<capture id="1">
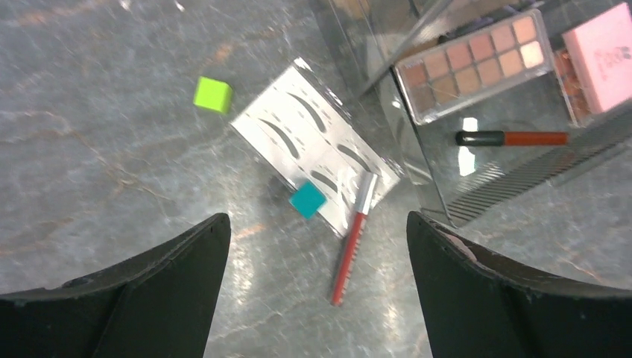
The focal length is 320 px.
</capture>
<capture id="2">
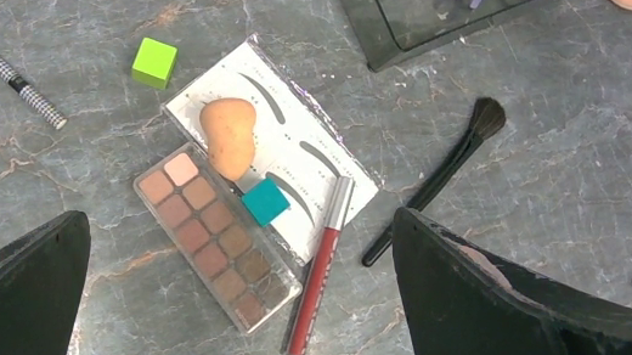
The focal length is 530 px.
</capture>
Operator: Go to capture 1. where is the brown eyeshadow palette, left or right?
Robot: right
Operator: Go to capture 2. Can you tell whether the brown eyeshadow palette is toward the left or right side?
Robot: left
